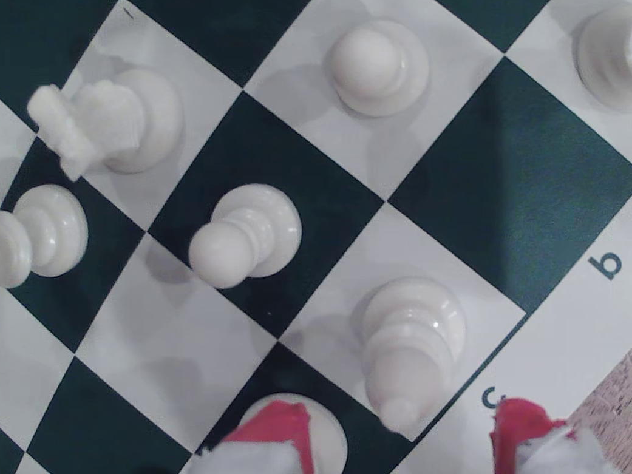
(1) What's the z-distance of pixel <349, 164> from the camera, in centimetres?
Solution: I'd say 14.8 cm.
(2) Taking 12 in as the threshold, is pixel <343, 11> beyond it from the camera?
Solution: no
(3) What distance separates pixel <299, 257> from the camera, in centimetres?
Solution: Looks like 15.4 cm.
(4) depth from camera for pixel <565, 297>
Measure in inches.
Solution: It's about 5.7 in away.
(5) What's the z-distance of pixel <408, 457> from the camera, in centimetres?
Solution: About 15.7 cm.
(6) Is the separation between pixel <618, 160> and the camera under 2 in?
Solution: no
